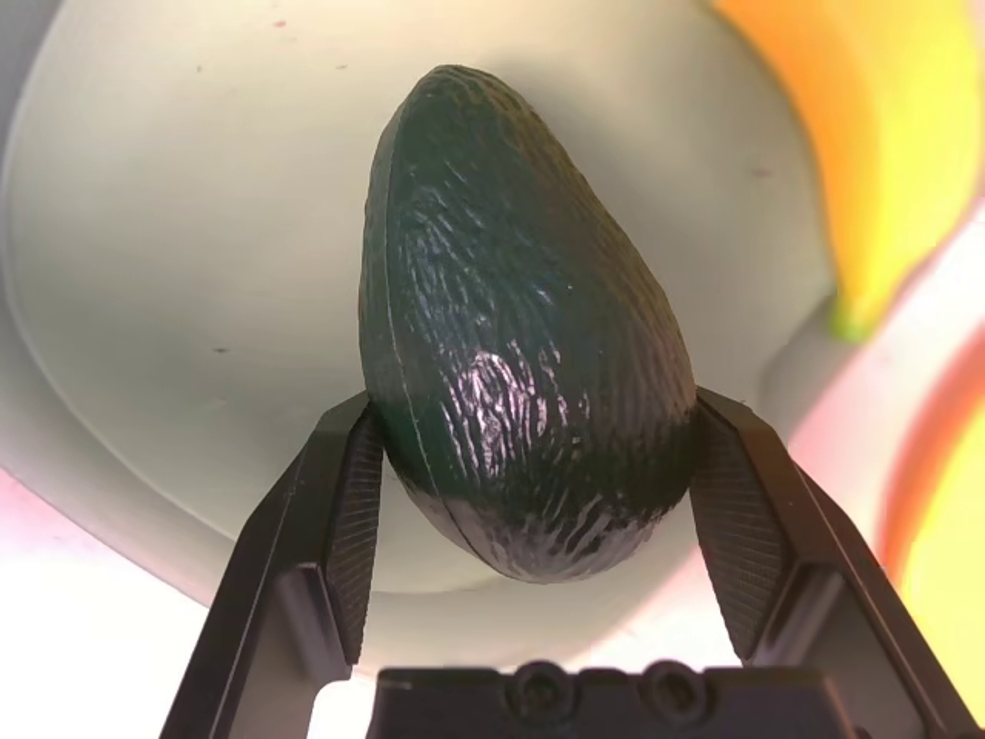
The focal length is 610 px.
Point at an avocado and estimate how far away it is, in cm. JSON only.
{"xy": [528, 376], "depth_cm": 10.0}
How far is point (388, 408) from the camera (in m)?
0.114
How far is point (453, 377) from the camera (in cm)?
10.3
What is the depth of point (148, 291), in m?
0.139
